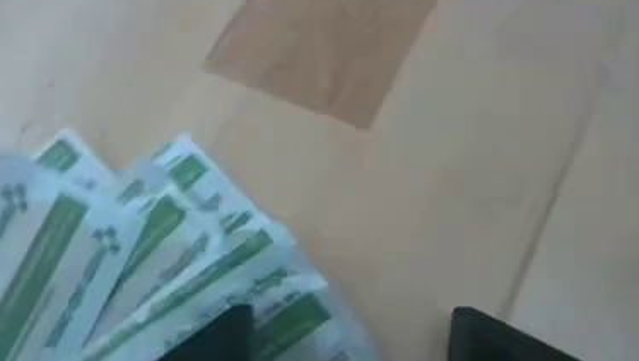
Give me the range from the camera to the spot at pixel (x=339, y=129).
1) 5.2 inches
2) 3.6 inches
1

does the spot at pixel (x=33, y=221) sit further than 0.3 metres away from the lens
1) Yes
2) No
2

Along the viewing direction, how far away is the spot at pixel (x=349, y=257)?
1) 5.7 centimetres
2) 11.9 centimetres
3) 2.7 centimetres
2

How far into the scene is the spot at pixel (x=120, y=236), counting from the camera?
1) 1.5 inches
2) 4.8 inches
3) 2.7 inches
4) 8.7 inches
2

